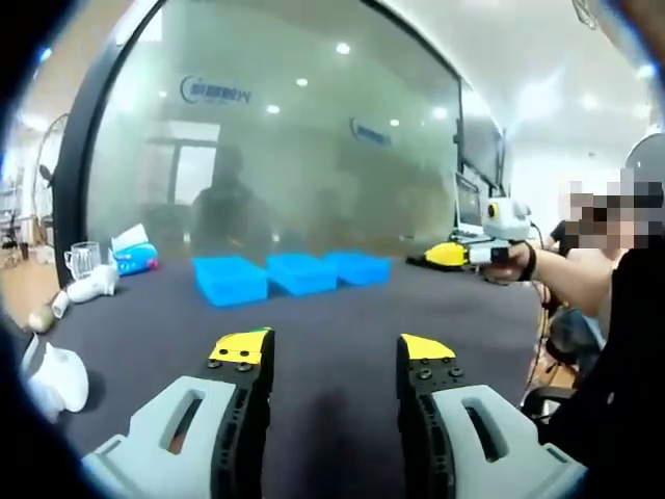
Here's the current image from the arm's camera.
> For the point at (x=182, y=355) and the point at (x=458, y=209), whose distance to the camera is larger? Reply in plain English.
The farther one is the point at (x=458, y=209).
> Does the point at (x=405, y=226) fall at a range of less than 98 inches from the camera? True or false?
True.
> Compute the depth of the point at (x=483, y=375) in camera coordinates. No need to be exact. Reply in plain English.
I'd say 8 inches.
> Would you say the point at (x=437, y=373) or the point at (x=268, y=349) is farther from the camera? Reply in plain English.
The point at (x=268, y=349) is farther.
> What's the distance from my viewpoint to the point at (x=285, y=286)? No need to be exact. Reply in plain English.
18 inches from the camera.
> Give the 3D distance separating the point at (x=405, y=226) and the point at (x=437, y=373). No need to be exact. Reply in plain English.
Looks like 41 inches.
